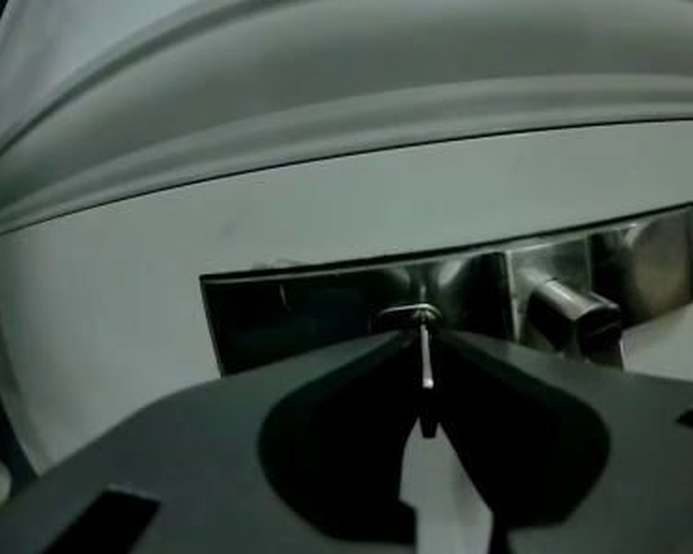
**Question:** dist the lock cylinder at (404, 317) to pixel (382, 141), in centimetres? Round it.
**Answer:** 9

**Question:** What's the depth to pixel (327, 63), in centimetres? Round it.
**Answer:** 12

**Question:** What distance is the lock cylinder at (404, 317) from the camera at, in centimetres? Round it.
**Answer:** 14

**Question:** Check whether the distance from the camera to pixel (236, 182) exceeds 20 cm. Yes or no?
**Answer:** No.

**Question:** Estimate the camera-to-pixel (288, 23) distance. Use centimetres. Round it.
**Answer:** 11

